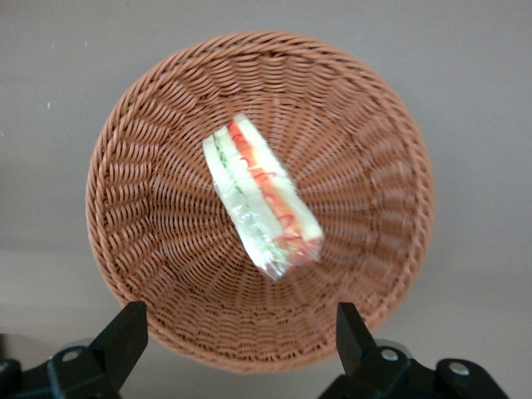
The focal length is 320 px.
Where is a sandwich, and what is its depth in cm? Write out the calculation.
Pixel: (262, 200)
Endpoints: (230, 217), (290, 179)
Span in pixels = √((290 - 230)² + (217 - 179)²) = 71 px
Real span ≈ 5.0 cm
Depth = focal length × real span / span in pixels = 320 × 5.0 / 71 = 22.5 cm
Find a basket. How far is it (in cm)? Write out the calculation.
Pixel: (124, 209)
Endpoints: (108, 288), (408, 113)
Span in pixels = √((408 - 108)² + (288 - 113)²) = 347 px
Real span ≈ 29.6 cm
Depth = focal length × real span / span in pixels = 320 × 29.6 / 347 = 27.3 cm
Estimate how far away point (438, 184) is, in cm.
32.5
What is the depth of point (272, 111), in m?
0.306
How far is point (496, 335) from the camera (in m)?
0.349
